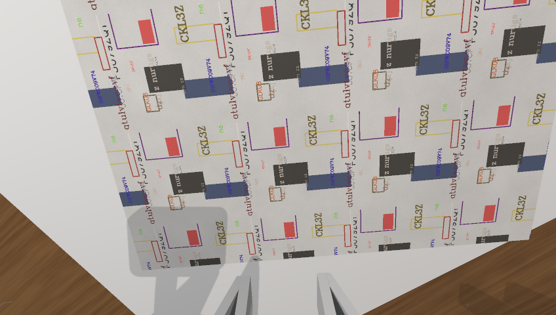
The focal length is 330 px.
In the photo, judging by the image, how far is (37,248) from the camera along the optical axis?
0.256 m

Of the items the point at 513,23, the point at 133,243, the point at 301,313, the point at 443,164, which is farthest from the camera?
the point at 301,313

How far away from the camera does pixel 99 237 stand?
0.252 m

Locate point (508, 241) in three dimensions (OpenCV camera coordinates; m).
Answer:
(0.173, 0.063, 0.251)

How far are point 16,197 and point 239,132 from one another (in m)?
0.170

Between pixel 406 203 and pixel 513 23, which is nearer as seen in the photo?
pixel 513 23

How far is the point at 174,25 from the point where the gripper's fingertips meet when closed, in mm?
160

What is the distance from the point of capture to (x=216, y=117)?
0.218m

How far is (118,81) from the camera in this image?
21.0 cm

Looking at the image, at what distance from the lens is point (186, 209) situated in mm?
242

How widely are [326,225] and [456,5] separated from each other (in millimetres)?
163

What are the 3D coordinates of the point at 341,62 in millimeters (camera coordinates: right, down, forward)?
(39, -58, 205)

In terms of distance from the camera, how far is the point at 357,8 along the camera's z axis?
0.194 metres

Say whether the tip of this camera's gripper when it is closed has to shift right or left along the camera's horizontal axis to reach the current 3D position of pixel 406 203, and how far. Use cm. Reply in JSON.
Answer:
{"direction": "right", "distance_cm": 9.0}

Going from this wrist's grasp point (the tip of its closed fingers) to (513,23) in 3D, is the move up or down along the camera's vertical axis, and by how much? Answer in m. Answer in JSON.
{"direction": "up", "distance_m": 0.128}

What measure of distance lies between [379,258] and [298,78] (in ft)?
0.497

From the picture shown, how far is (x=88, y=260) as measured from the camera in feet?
0.851

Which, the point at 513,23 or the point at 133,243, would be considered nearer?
the point at 513,23

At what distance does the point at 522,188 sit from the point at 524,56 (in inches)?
3.62

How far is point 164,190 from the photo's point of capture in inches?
9.33

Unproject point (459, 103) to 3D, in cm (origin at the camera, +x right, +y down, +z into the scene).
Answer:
(11.7, -3.5, 21.4)

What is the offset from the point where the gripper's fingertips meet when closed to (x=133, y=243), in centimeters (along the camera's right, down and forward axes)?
(-11.2, 1.6, 12.9)

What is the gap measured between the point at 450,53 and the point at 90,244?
28.4 cm

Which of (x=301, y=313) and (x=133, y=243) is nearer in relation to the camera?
(x=133, y=243)

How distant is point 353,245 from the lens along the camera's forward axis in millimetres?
253

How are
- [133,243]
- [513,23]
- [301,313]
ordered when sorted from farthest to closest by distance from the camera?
1. [301,313]
2. [133,243]
3. [513,23]

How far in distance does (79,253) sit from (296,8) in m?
0.238
